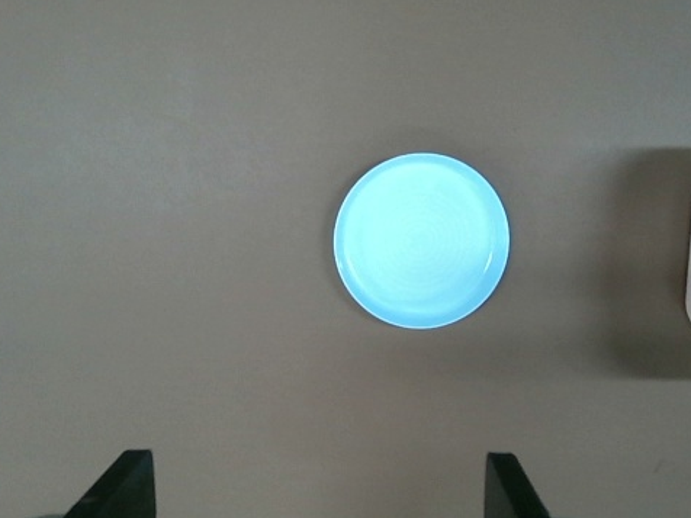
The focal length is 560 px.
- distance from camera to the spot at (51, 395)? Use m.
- 0.627 m
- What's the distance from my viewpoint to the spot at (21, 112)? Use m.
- 0.599 m
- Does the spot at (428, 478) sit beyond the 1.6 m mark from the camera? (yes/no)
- No
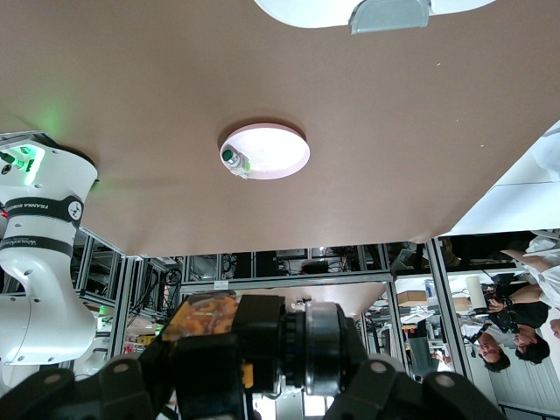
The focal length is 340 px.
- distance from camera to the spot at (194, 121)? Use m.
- 0.619 m
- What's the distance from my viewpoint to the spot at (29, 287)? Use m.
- 0.598 m
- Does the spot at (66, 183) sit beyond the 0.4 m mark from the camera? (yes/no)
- Yes
